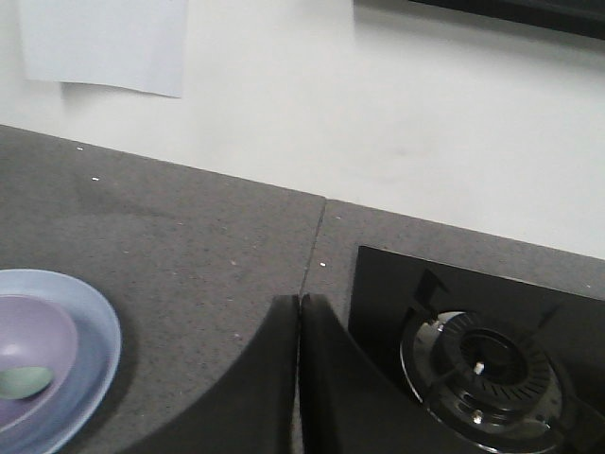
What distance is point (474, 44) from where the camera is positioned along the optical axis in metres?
0.551

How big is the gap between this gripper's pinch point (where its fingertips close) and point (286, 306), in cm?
1.5

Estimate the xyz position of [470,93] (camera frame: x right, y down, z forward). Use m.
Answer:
(0.210, -0.143, 0.581)

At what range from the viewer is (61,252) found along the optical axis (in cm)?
54.3

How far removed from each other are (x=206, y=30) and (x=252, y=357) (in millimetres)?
588

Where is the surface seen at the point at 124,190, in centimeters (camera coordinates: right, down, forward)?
(-24.1, -2.6, 65.5)

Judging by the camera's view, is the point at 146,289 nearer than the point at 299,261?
Yes

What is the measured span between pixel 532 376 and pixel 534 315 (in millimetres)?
129

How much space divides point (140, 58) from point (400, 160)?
0.375 meters

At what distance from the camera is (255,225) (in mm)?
630

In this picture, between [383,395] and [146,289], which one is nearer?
[383,395]

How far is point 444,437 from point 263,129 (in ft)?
2.050

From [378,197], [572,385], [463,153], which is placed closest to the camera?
[572,385]

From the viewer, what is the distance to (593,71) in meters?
0.540

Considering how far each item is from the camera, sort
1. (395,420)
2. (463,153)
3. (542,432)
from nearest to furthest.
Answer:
(395,420)
(542,432)
(463,153)

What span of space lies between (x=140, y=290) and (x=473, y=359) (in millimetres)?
346

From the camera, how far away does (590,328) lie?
1.779ft

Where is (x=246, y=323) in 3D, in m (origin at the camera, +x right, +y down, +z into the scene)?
(-0.055, 0.119, 0.492)

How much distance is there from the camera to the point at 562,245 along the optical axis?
67.2 centimetres

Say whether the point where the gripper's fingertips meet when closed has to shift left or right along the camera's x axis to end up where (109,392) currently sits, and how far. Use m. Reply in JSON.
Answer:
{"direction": "left", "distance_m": 0.164}

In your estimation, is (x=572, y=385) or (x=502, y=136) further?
(x=502, y=136)

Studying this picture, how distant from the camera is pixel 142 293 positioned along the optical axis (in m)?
0.508

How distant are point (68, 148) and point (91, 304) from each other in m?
0.356

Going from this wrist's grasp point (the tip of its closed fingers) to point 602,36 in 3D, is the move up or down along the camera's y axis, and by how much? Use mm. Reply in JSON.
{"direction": "up", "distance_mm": 200}

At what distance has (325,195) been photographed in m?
0.705

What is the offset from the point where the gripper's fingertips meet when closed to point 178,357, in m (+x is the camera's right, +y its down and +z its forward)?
(-0.114, 0.110, 0.327)

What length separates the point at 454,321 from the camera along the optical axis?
1.585 feet
